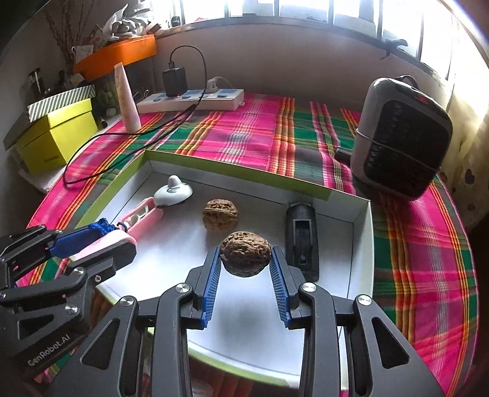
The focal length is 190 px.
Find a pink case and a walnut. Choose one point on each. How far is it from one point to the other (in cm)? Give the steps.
Pink case: at (104, 241), depth ~ 10.0 cm
Walnut: at (244, 258), depth ~ 10.3 cm
Difference in the image plane ~ 9.5 cm
Depth difference = 10.3 - 10.0 = 0.3 cm
Total distance = sqrt(difference in the image plane**2 + depth difference**2) = sqrt(9.5**2 + 0.3**2) = 9.5 cm
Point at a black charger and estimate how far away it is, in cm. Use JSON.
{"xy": [175, 81], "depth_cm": 32.4}
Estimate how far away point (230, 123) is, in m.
0.291
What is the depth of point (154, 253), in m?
0.149
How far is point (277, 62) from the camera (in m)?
0.380
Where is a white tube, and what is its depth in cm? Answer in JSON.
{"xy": [127, 97], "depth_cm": 25.0}
